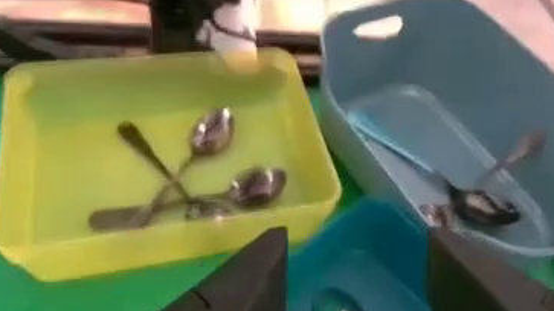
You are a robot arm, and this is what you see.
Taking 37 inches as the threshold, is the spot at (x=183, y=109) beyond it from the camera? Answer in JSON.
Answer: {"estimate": false}
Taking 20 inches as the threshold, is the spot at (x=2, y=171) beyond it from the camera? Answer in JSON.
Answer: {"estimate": false}
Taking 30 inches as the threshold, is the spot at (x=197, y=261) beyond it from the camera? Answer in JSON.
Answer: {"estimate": false}
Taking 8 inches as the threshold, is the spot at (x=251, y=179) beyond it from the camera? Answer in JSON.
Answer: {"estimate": true}
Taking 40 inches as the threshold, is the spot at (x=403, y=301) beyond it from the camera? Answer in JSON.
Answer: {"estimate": false}
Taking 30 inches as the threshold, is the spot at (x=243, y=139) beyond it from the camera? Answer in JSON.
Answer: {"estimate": false}
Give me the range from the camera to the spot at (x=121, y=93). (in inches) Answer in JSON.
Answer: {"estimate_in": 18.8}
